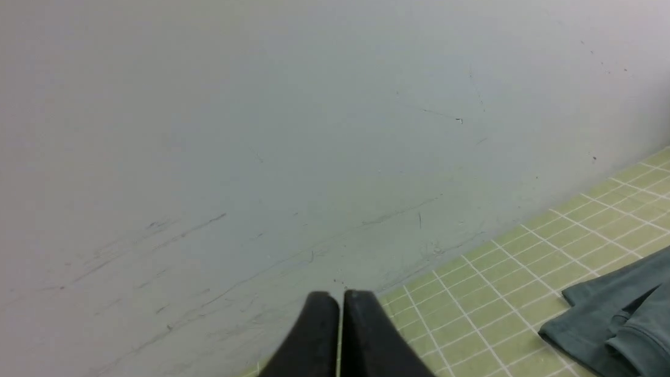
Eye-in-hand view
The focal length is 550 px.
<question>how far away is the surface at (221, 44) from the wall @ (241, 118)
A rough figure will do. Tell me briefly.</question>
<answer>roughly 0.09 m</answer>
<question>What's the depth to the surface at (129, 285)? A rough figure will do. Tell me briefly.</question>
<answer>0.72 m, roughly.</answer>
<question>I'm wondering how far the surface at (128, 168) is from the surface at (653, 197). A rough figure will do. Tell me briefly.</question>
<answer>approx 0.66 m</answer>
<question>What's the distance from my viewpoint to the surface at (512, 142)? A rough figure will do. Tell me briefly.</question>
<answer>The surface at (512, 142) sits about 0.76 m away.</answer>
